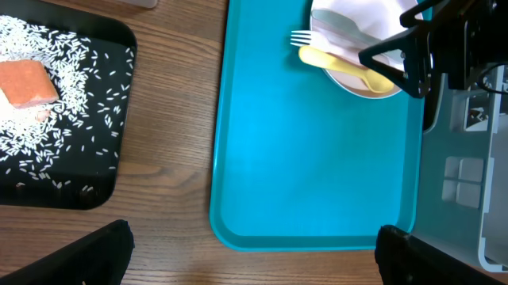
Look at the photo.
[request] how far left right up down to get on the yellow spoon at x=314, y=58
Answer in centimeters. Count right and up as positive.
[reply] [7.1, 2.8]
[request] find the forward offset of the black tray at x=82, y=167 from the fingertips along the tool axis
Answer in centimeters.
[reply] 16.3
[request] Figure out whether the black tray at x=82, y=167 lies left or right of the hand.
[reply] left
[request] would 12 centimeters of forward travel leave the gripper short of the yellow spoon at x=314, y=58
[reply] yes
